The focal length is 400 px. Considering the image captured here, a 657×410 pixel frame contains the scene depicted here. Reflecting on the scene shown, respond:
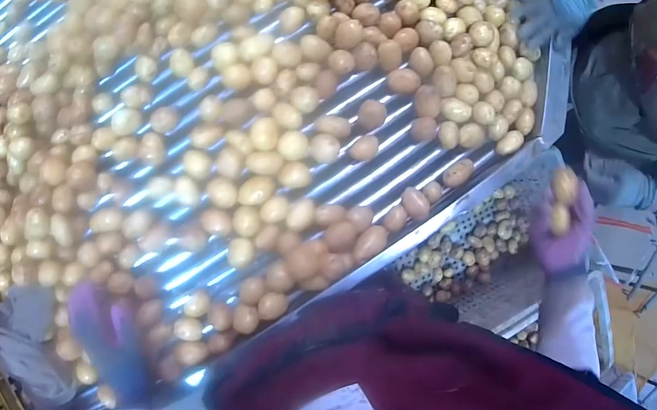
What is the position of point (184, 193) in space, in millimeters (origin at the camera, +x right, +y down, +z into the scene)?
(-203, -14, 539)

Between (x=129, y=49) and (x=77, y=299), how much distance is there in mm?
374

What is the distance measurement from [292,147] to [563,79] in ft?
1.577

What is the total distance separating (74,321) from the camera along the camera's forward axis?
0.446 m

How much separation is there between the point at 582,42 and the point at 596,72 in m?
0.060

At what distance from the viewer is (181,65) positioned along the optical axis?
0.533 meters

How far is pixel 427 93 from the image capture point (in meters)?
0.568

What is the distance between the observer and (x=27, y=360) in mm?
438

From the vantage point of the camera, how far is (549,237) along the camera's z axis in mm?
488

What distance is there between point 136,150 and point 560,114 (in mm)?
680

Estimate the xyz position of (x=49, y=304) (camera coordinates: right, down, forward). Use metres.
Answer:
(-0.418, 0.167, 0.487)

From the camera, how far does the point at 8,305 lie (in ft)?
1.559

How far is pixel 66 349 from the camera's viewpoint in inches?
18.91

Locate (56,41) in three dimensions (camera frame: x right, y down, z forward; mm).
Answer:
(-409, -243, 462)

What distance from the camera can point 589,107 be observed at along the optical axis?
1.962 feet

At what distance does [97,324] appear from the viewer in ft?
1.415
